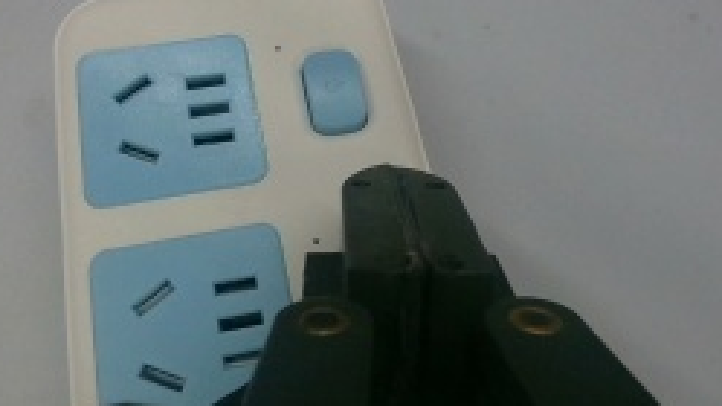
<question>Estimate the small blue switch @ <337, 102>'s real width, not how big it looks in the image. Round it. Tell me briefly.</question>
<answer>Best guess: 1 centimetre.</answer>
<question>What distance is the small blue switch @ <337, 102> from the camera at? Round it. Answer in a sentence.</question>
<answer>Its depth is about 13 centimetres.</answer>
